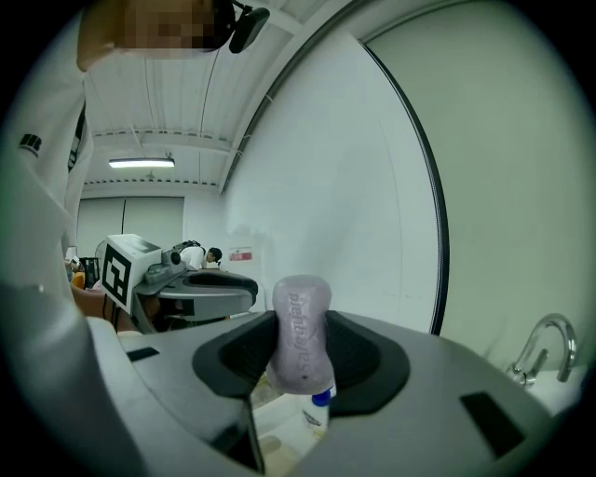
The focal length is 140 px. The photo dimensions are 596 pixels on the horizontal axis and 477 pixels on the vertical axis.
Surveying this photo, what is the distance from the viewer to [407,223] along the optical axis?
1.094 feet

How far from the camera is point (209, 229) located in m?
3.21

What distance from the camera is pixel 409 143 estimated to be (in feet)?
0.99

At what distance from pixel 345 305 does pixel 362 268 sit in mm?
165

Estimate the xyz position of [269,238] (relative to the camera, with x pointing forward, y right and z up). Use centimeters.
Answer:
(103.6, -22.9, 2.3)

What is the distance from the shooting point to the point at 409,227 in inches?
12.95

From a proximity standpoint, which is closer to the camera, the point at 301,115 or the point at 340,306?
the point at 340,306

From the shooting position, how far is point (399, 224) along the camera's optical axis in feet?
1.16

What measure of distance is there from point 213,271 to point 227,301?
0.264 ft

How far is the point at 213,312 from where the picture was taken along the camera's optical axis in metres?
0.13

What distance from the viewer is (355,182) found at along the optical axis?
467mm

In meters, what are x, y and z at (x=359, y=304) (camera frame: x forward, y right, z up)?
(0.449, 0.209, -0.217)

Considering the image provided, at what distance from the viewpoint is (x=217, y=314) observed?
5.11 inches

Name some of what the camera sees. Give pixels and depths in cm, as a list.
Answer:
- bar (301, 326): 10.2 cm

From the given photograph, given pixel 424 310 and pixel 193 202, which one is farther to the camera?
pixel 193 202

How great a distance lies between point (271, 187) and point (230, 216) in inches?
68.88

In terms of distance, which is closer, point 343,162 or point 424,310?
point 424,310

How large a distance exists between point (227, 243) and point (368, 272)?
1.06 metres
